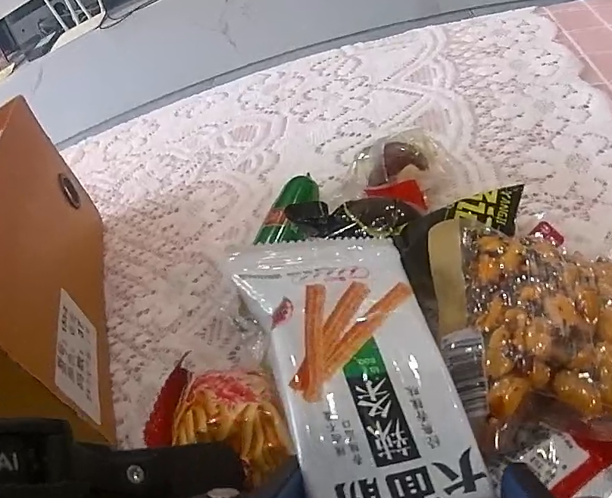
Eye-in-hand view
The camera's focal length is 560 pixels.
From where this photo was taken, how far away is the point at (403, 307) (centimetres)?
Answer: 18.2 cm
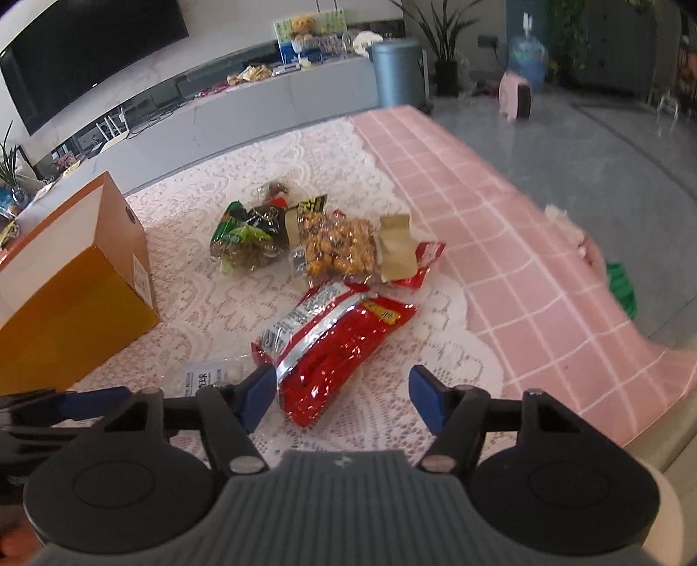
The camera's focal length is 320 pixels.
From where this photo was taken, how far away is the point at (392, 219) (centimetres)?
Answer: 29.7 cm
